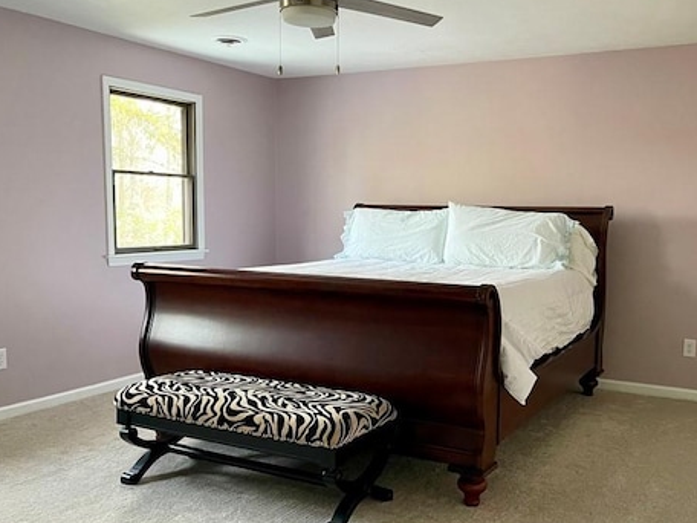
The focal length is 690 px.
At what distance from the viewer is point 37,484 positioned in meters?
3.01

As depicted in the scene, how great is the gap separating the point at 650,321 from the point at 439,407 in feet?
7.59

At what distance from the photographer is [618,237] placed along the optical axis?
4.44 metres

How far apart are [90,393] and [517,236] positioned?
2851 mm

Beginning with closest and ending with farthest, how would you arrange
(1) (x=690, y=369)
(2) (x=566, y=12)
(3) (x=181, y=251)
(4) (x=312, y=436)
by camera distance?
(4) (x=312, y=436)
(2) (x=566, y=12)
(1) (x=690, y=369)
(3) (x=181, y=251)

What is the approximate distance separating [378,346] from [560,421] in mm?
1558

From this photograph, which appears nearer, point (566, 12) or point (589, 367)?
point (566, 12)

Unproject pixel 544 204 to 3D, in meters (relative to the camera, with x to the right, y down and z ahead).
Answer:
(1.35, -0.39, 4.69)

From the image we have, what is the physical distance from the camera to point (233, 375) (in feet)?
10.3

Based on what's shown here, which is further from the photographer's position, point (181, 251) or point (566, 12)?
point (181, 251)

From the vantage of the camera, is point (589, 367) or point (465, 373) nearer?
point (465, 373)

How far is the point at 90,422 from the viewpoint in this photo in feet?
12.7

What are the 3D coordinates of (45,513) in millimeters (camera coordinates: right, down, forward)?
(-1176, 979, 2720)

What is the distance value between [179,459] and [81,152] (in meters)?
2.09

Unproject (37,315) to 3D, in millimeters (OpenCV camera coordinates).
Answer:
(-1799, 320, 4123)

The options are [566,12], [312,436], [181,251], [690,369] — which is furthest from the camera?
[181,251]

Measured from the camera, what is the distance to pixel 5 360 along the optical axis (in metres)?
3.96

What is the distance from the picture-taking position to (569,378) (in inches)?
151

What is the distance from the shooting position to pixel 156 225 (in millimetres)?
5003

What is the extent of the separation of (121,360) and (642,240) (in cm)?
352

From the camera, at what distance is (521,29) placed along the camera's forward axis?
13.0 ft

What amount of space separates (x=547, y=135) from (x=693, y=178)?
3.20 feet

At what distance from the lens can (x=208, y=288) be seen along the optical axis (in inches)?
131
